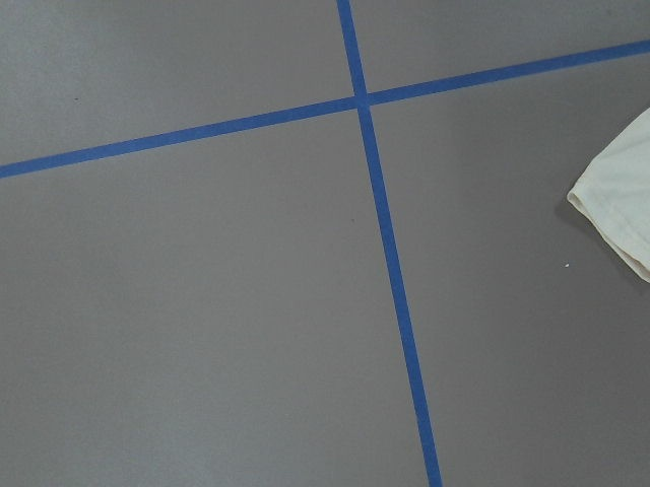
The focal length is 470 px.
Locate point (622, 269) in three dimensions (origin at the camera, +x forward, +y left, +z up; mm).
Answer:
(366, -230, -18)

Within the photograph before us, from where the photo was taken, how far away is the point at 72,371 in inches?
14.89

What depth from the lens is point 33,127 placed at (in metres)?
0.384

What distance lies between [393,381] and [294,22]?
296mm

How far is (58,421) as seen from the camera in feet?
1.240

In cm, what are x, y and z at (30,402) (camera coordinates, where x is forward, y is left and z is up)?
(37.9, 23.7, -12.6)

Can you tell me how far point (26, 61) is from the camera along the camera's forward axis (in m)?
0.385

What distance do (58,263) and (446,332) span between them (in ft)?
1.032

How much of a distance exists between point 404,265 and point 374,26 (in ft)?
0.628

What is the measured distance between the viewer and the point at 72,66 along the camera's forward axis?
0.384 metres

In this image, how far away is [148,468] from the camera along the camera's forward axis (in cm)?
37.5

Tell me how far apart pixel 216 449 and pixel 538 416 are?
0.253 metres

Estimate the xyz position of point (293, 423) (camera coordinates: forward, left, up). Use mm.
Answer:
(372, 26, -140)

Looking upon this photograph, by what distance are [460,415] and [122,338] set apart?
0.898ft

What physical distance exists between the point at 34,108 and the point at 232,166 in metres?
0.171

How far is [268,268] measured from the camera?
14.76 inches

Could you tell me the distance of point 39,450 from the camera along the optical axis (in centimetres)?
37.8

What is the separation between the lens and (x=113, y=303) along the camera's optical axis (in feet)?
1.241
